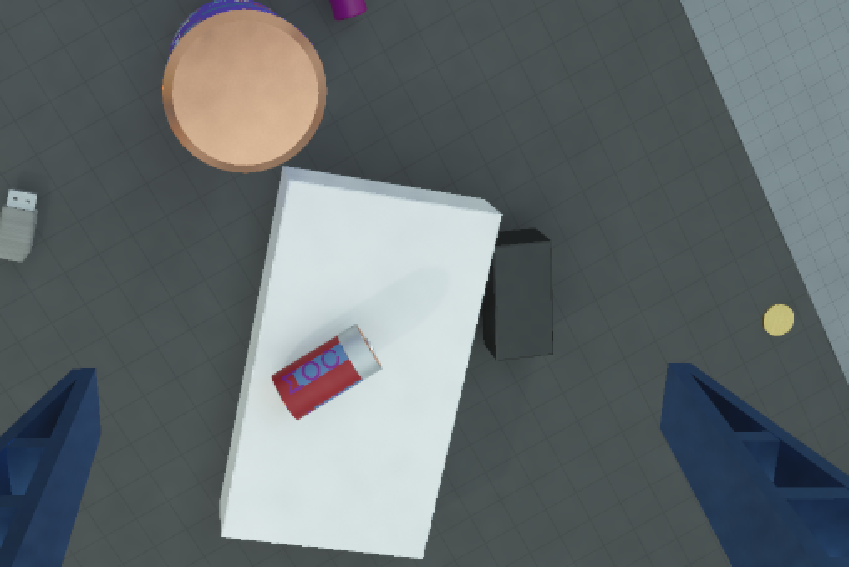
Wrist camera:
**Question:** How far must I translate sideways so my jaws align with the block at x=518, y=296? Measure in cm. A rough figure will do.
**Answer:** That's 10 cm to the right.

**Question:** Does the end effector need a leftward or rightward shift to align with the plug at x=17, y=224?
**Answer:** Going by the photo, left.

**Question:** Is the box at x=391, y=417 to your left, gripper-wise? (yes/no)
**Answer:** no

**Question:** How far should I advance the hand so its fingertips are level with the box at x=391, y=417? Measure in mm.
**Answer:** I'd say 335 mm.

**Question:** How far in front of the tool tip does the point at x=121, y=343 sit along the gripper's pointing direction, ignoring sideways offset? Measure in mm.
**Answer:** Around 359 mm to go.

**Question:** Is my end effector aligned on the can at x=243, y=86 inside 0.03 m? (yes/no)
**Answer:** no

